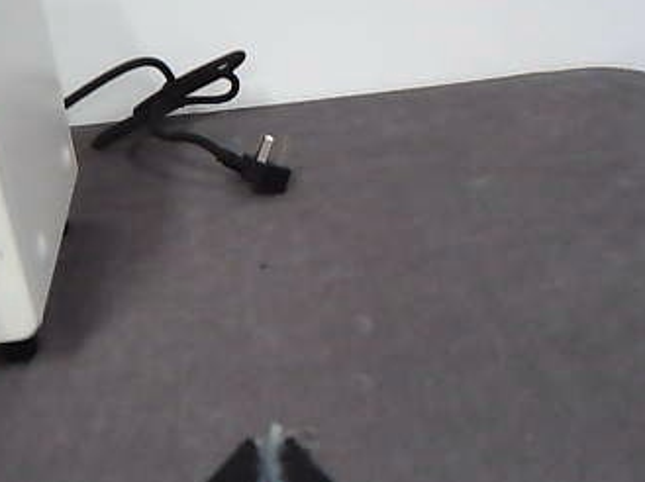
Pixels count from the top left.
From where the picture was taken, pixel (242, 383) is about 442mm away.
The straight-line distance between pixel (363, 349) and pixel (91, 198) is 273mm.
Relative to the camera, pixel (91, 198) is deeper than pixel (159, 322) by 145mm.
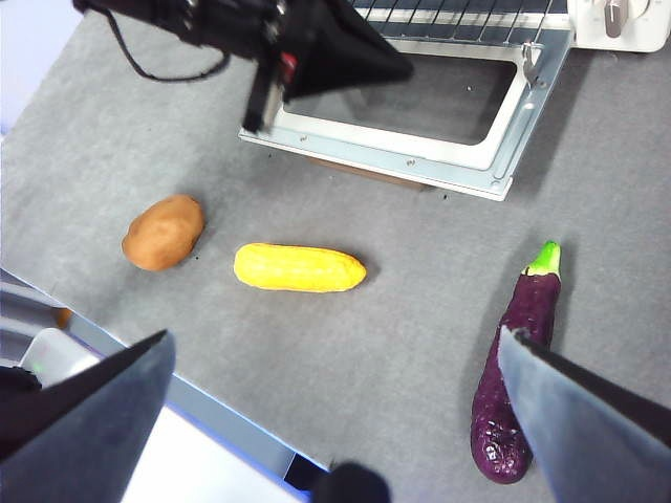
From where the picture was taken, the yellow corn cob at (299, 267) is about 421mm away.
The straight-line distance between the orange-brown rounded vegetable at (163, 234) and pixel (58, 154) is 353mm.
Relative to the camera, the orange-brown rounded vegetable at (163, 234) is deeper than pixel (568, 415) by 393mm.
